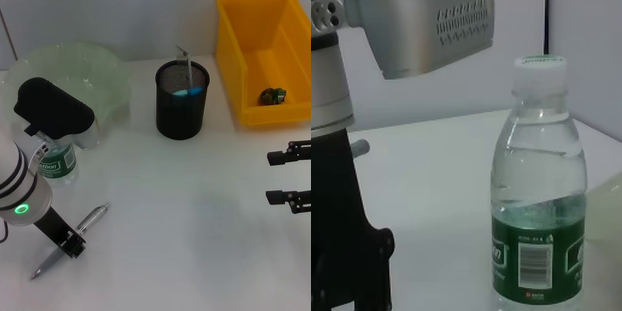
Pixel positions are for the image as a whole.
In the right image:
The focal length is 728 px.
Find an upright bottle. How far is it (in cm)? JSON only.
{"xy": [538, 202], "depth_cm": 43.9}
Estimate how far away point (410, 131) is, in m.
0.91
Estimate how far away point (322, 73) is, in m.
0.36
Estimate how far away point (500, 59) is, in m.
0.96
